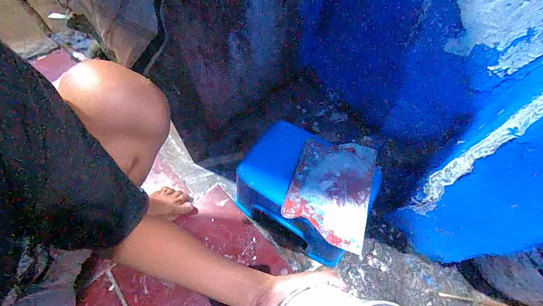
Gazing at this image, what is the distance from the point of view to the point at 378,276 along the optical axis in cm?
50.1

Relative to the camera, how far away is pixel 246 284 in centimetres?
32.1

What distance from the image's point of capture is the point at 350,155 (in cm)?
47.2

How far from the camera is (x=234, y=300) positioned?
0.32m

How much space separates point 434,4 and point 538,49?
17.3 cm

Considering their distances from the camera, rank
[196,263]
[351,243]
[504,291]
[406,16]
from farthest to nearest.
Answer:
[504,291]
[406,16]
[351,243]
[196,263]

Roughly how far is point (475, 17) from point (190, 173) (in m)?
0.69

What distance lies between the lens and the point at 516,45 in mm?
378

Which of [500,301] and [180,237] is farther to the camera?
[500,301]

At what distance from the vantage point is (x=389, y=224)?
52.2cm

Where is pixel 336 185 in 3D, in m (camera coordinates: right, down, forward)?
(0.124, 0.061, 0.439)

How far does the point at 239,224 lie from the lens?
557mm

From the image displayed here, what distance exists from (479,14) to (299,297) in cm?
54.0

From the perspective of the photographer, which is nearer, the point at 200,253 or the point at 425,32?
the point at 200,253

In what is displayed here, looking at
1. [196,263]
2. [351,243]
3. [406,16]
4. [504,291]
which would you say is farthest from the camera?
[504,291]

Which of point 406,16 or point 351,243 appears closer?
point 351,243

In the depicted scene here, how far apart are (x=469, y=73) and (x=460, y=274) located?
43.9 cm

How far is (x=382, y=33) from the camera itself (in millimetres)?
476

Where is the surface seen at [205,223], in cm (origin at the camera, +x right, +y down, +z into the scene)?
(-16.1, 17.1, 55.7)

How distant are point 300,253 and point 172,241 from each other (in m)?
0.30

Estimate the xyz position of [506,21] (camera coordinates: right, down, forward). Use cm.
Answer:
(38.1, -21.2, 37.2)

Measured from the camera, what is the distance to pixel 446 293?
0.49m

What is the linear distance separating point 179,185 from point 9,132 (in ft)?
1.34
